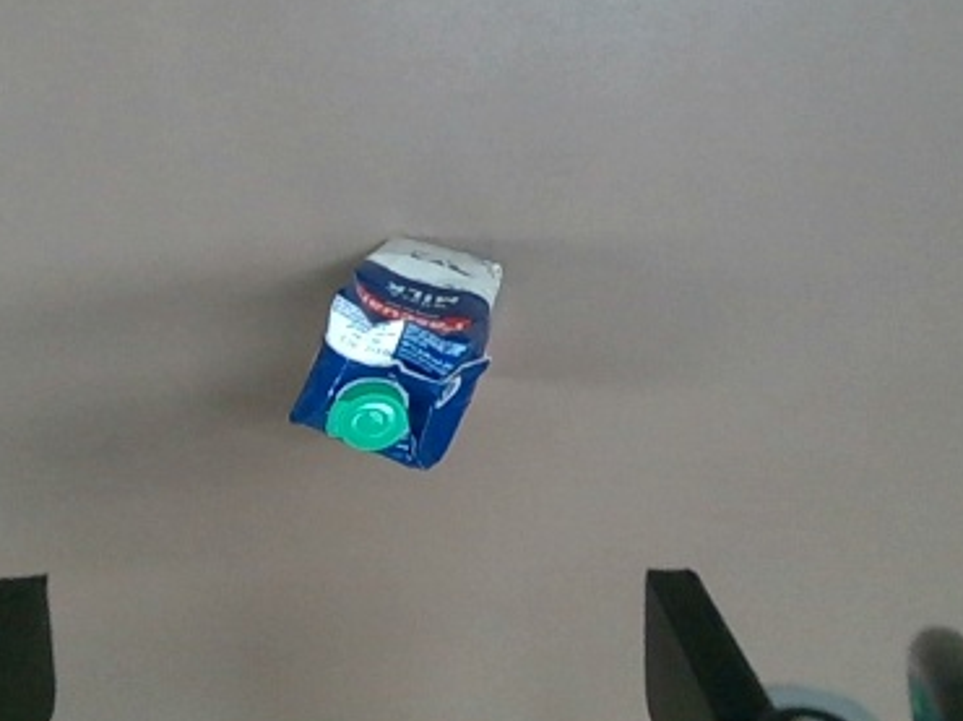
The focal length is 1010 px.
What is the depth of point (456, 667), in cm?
66.6
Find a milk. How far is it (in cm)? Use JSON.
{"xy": [404, 365], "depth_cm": 43.2}
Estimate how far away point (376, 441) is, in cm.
43.7
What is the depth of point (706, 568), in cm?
65.1
